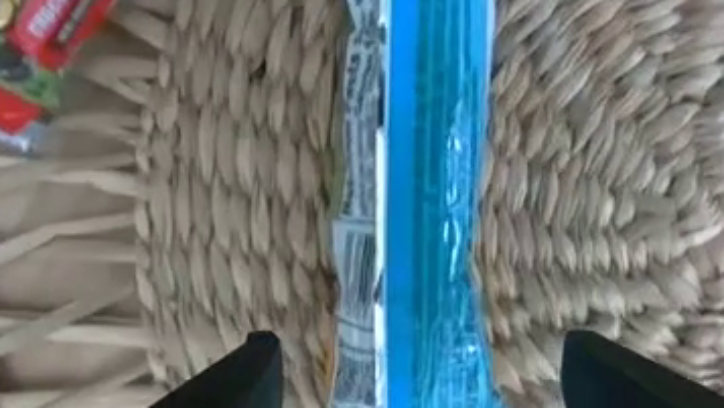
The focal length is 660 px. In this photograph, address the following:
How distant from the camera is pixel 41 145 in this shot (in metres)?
0.14

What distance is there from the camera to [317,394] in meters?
0.14

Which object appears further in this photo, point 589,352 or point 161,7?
point 161,7

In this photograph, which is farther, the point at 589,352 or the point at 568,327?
the point at 568,327

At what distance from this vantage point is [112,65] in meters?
0.14

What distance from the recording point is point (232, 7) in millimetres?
137

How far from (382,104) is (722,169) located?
7.7 centimetres

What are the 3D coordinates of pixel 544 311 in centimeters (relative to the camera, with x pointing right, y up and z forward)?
(3.9, -2.3, 13.9)

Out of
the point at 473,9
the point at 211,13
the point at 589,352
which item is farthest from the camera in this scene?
the point at 211,13

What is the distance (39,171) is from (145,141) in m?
0.02

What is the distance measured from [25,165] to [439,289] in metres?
0.09

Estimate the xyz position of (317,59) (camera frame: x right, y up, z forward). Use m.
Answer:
(-0.009, 0.029, 0.138)

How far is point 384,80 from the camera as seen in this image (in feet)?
0.38

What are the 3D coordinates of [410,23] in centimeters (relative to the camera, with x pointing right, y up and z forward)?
(0.8, 3.0, 11.3)

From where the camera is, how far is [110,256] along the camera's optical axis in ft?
0.45

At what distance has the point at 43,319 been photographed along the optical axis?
13.8 centimetres

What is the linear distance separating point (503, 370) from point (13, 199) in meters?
0.11

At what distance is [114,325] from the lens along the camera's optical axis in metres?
0.14

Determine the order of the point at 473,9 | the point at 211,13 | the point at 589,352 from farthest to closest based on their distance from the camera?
1. the point at 211,13
2. the point at 473,9
3. the point at 589,352

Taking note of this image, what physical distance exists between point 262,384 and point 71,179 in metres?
0.07

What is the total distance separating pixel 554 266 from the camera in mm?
139
